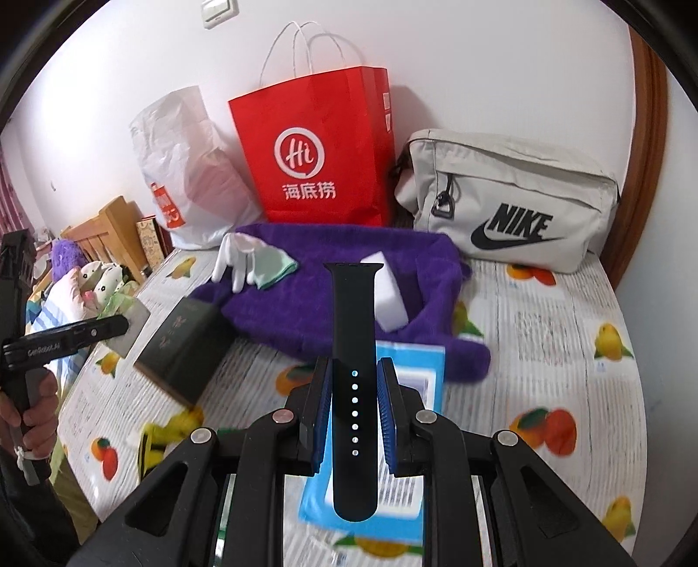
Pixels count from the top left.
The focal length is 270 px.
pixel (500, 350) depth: 267 mm.
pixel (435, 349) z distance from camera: 216 mm.
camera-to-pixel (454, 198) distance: 333 mm.
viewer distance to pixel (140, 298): 429 mm.
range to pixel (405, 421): 74 mm.
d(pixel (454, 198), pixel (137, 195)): 1016 mm.
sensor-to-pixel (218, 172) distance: 402 mm.
